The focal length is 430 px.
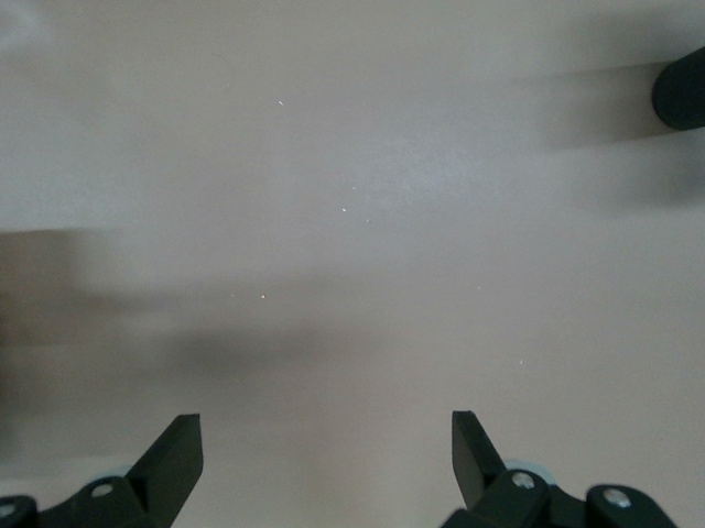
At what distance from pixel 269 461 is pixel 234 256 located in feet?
1.046

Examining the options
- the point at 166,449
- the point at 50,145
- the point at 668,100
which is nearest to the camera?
the point at 166,449

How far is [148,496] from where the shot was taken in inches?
4.64

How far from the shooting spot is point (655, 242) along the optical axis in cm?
59.9

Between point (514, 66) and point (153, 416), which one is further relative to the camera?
point (153, 416)

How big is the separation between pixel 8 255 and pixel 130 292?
189 millimetres

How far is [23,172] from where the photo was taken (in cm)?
60.9

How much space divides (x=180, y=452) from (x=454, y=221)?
525 mm

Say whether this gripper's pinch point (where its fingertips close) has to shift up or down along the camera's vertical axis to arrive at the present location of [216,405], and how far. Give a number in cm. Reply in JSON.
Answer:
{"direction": "down", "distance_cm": 15.2}

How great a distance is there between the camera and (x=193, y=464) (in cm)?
14.2

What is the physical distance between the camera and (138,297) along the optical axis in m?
0.627

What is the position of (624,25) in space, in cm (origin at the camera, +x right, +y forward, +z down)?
(36.0, 56.6, -32.2)

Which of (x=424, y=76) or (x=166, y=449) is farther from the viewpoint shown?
(x=424, y=76)

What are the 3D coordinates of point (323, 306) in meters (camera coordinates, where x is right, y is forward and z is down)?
(-0.046, 0.622, 0.059)

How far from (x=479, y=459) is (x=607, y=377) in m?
0.617

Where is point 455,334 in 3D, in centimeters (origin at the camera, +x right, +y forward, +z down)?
(14.6, 62.3, 10.1)

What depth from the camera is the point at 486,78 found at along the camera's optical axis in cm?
58.0

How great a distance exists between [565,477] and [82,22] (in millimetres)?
963

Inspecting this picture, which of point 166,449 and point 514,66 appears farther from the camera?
point 514,66

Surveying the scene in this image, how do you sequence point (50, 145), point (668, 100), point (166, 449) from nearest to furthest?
point (166, 449), point (668, 100), point (50, 145)

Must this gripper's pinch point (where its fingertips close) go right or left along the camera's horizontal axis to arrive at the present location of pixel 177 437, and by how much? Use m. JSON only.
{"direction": "left", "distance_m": 0.044}

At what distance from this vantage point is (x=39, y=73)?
59.2 cm

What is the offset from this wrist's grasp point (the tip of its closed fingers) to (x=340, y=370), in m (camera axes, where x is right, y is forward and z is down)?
(-0.010, 0.468, 0.095)

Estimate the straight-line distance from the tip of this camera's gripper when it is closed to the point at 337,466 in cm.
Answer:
54.7

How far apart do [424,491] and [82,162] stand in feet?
2.314

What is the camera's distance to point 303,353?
630 mm

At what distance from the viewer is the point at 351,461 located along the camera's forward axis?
64.9 cm
